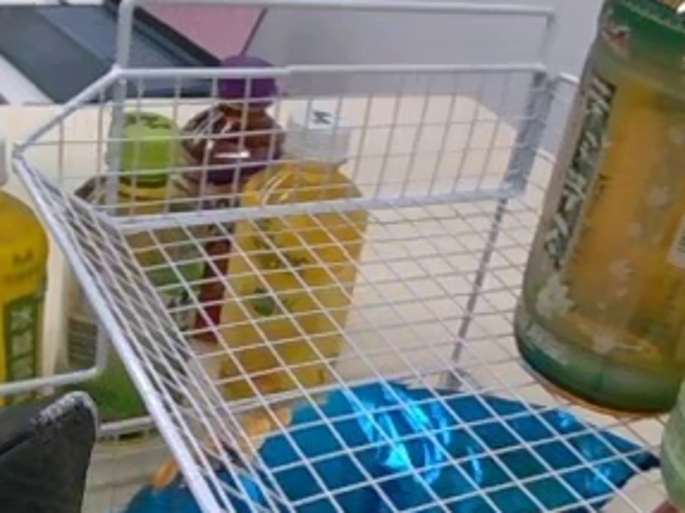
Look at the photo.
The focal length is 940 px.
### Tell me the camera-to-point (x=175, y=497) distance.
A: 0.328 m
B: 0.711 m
A

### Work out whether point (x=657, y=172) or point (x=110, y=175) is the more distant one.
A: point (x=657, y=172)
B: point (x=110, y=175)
B

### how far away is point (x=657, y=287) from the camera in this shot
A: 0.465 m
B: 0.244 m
B

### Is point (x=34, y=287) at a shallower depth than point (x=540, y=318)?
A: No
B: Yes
A

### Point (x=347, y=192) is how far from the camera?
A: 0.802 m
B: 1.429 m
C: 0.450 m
C

